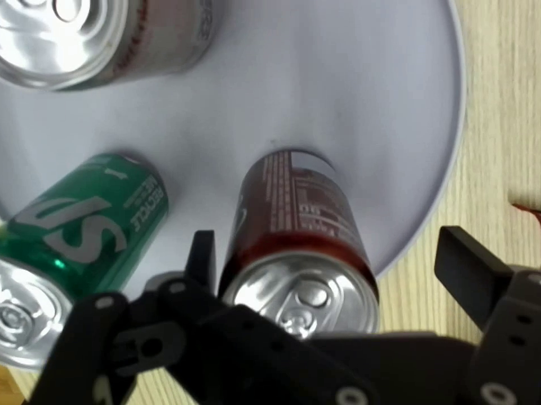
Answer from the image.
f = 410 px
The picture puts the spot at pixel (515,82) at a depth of 20.6 cm.
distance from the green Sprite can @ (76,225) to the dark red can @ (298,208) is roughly 9.0 cm
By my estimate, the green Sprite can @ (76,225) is 16.4 cm from the camera.
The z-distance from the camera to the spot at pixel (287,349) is 8.5 cm.
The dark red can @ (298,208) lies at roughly 16.0 cm from the camera.
